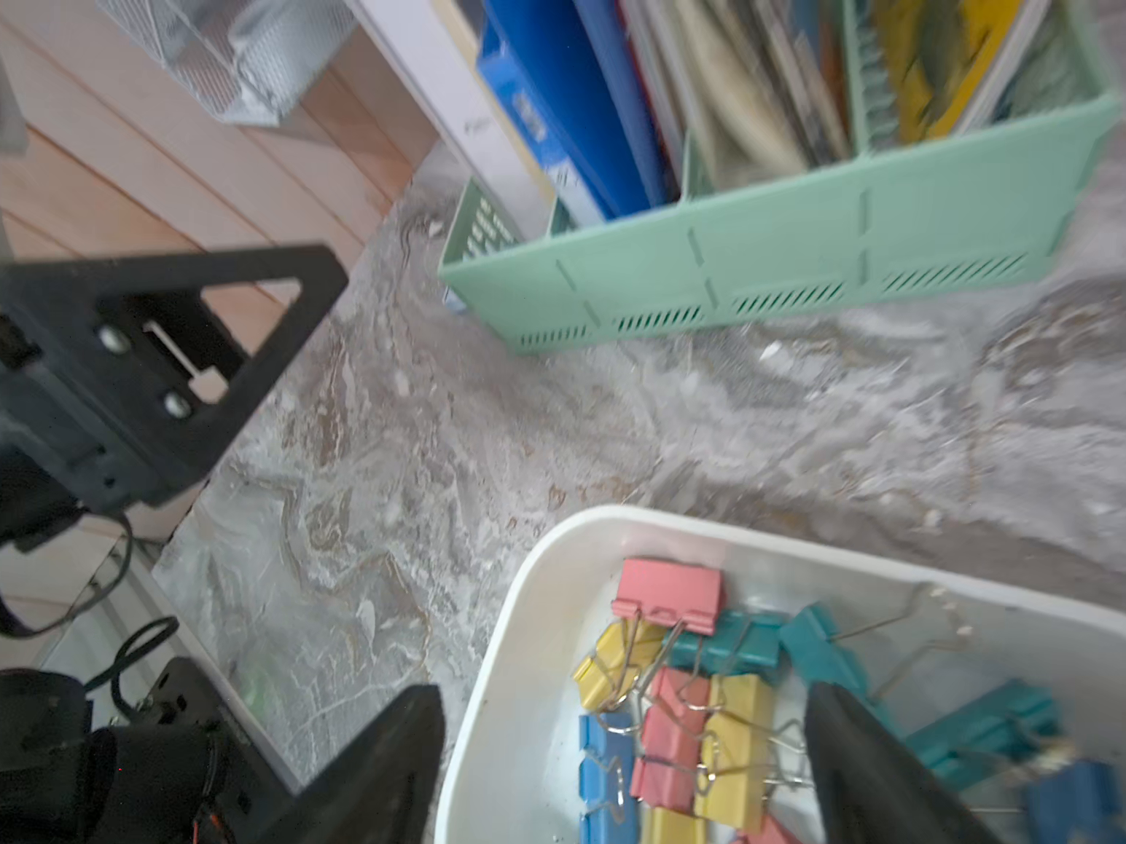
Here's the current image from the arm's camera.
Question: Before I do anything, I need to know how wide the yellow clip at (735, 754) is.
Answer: About 1.1 inches.

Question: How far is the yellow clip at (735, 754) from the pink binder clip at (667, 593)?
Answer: About 2.6 inches.

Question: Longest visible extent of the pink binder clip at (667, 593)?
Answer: About 1.9 inches.

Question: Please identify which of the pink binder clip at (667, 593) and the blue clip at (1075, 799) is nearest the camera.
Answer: The blue clip.

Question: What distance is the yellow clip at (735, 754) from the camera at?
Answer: About 7.8 inches.

